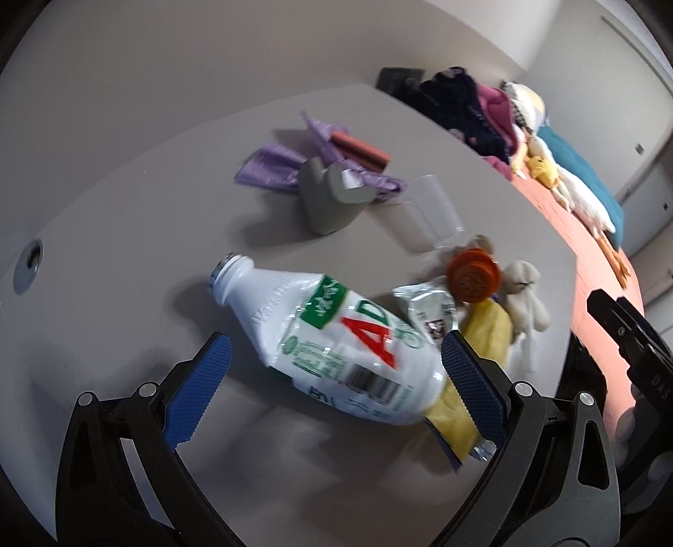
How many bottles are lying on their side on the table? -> There is one bottle lying on its side.
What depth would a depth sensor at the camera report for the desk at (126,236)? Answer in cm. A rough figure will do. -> Approx. 16 cm
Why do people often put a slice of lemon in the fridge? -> To help absorb bad smells
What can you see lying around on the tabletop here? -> There is a white bottle, a grey holder with purple cloth, a clear plastic cup, an orange-red cap, a small pale plush toy, and some yellow and silver wrappers.
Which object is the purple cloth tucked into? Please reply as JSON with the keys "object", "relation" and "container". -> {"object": "purple cloth", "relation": "in", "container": "grey holder"}
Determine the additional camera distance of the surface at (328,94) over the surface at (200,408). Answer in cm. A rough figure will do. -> Approx. 27 cm
